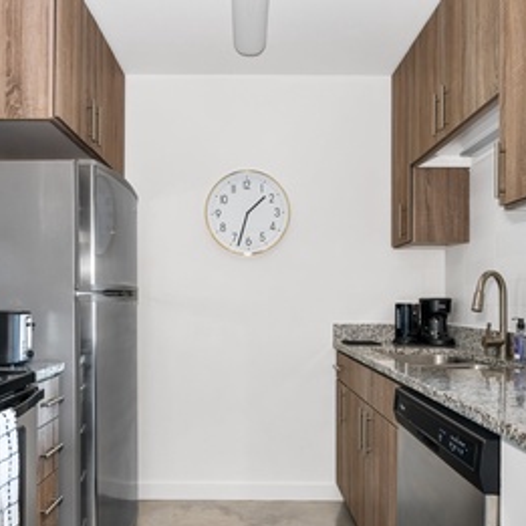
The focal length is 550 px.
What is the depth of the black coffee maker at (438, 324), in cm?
302.8
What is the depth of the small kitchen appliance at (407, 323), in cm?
309.4
